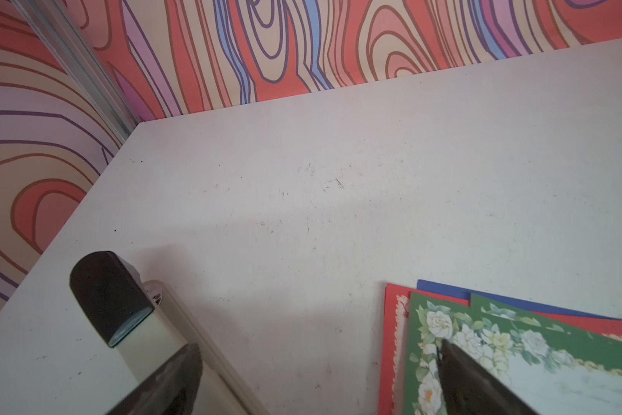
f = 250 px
Work out how the tool tip must move in its own frame to touch the green-bordered stationery paper sheet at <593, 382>. -> 14.5 centimeters right, 4.3 centimeters down and 1.7 centimeters forward.
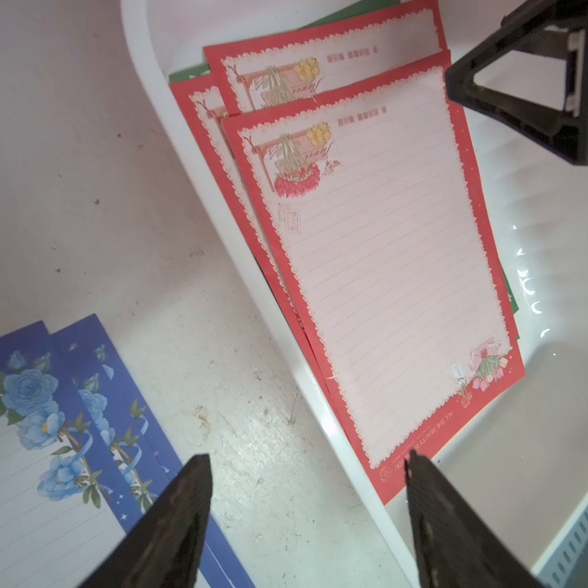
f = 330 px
Work out how the tool tip must move in its own frame to touch the stationery paper at <358, 166>. -> 3.5 centimeters right, 5.8 centimeters up and 16.7 centimeters forward.
